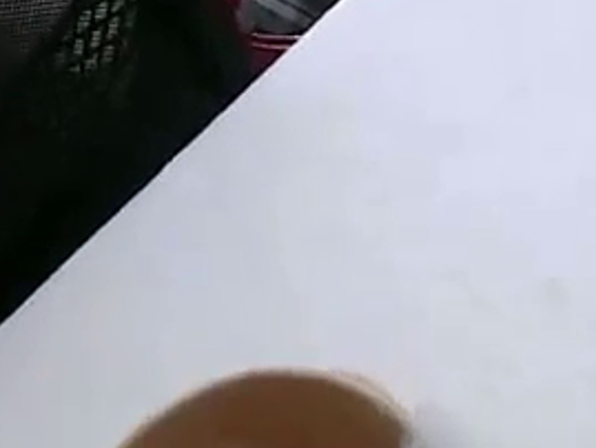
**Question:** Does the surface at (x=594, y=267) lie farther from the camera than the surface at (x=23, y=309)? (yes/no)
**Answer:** No.

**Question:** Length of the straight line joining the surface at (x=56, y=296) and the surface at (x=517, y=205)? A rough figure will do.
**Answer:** 225 millimeters.

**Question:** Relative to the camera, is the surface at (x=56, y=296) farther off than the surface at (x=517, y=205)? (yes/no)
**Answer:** Yes.

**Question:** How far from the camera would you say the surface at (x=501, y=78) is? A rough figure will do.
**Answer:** 447 millimeters.

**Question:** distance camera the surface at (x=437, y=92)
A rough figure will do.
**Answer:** 459 millimeters.

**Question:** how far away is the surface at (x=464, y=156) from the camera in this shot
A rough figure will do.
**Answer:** 431 millimeters.

